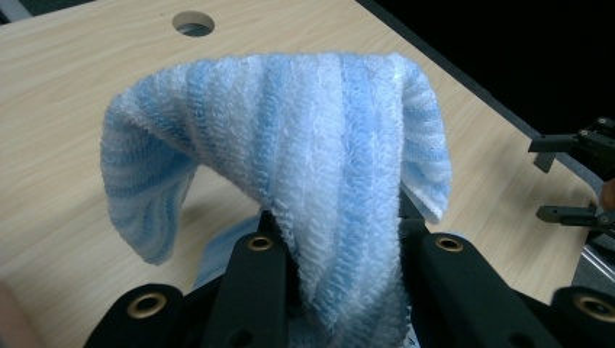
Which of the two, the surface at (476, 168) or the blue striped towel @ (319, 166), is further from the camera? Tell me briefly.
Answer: My answer is the surface at (476, 168).
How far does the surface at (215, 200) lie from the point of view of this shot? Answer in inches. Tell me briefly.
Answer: Around 11.1 inches.
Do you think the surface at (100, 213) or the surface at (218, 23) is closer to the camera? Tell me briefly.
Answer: the surface at (100, 213)
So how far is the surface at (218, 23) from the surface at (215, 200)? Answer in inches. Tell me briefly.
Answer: 9.7 inches
